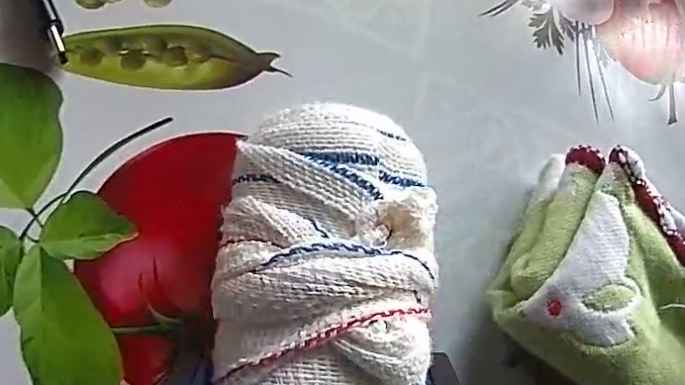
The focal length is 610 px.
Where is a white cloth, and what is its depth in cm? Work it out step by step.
Position in the image: (323, 286)
Endpoints: (212, 298), (430, 310)
Size in pixels = √((430 - 212)² + (310 - 298)²) = 218 px
Physical size ≈ 3.8 cm
Distance = focal length × physical size / size in pixels = 610 × 3.8 / 218 = 10.6 cm
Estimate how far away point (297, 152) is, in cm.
10.9
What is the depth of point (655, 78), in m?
0.202
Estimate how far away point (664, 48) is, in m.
0.208
